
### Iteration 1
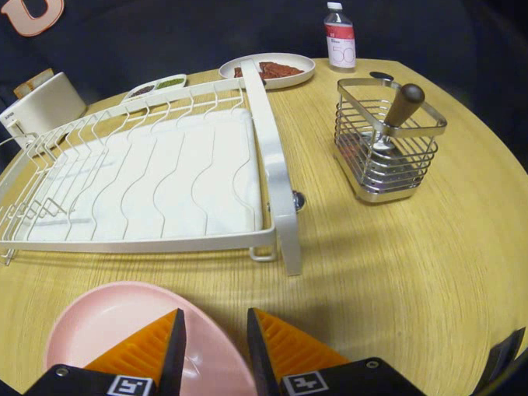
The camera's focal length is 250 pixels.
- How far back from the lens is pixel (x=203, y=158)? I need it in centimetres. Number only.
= 29.1
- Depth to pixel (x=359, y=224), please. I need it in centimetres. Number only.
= 21.4

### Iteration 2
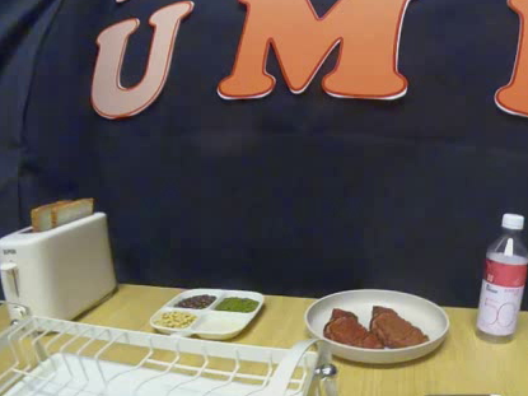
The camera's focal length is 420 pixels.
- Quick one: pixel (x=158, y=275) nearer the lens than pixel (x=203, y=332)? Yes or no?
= No.
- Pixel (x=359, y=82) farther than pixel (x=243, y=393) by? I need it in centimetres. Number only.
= 31.4

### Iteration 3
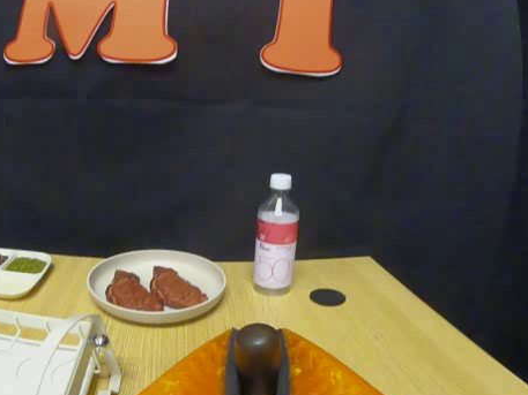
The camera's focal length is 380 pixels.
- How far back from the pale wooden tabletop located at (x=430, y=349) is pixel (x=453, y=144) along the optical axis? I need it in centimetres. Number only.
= 33.2
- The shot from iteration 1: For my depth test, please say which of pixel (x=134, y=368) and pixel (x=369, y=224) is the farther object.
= pixel (x=369, y=224)
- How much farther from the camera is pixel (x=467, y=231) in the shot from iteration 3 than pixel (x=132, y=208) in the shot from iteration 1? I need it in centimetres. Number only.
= 51.9
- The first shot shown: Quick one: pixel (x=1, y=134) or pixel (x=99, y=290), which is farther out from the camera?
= pixel (x=1, y=134)
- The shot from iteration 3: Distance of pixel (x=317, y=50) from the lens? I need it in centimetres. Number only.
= 62.1
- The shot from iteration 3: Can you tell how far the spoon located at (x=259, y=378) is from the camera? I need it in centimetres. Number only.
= 11.1
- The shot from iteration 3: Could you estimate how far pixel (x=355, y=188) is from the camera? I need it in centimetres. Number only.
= 70.3
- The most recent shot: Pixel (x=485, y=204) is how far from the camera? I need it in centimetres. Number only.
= 74.1
